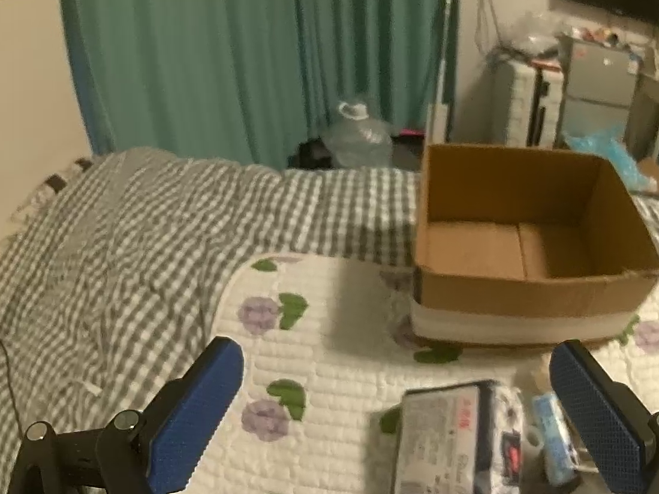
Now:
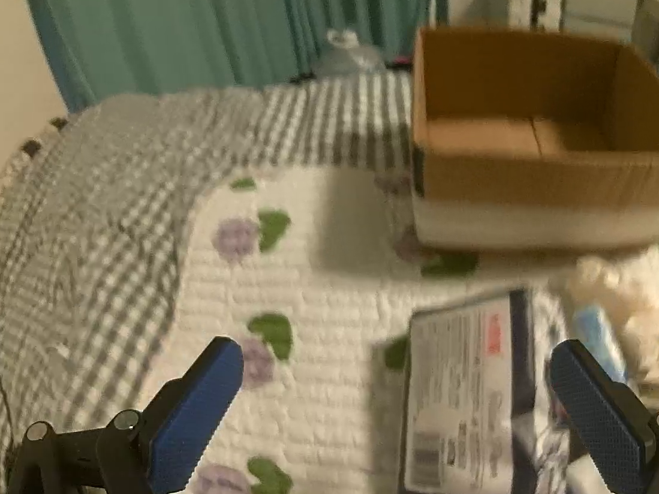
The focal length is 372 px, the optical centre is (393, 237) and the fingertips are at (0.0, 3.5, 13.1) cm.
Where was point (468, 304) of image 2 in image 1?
[448, 389]
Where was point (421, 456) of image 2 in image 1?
out of view
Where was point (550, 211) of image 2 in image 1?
[521, 317]
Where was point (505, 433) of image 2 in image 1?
[468, 484]
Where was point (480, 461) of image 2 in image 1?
out of view
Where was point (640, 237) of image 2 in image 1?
[601, 333]
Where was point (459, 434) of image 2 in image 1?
[435, 483]
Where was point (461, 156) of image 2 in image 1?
[452, 275]
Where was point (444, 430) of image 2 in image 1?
[424, 480]
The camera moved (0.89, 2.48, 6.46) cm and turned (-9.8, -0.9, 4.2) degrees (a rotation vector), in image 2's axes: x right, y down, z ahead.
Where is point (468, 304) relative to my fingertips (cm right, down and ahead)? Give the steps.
Match in image 1: (448, 389)
Lens distortion: too large to triangulate
Depth by eye: about 18.8 cm
Right of the camera: about 3.9 cm
Down from the camera: about 3.5 cm
Offset = (right, down, depth) - fingertips = (3.9, 3.5, 18.8) - (0.0, 3.5, 13.1) = (3.9, 0.0, 5.7) cm
Between the fingers? no
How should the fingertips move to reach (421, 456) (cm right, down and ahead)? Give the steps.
Match in image 1: out of view, so can't triangulate
Depth by eye: about 16.4 cm
Right of the camera: about 1.4 cm
Down from the camera: about 11.1 cm
Offset = (right, down, depth) - fingertips = (1.4, 11.1, 16.4) - (0.0, 3.5, 13.1) = (1.4, 7.6, 3.3) cm
Between the fingers? no
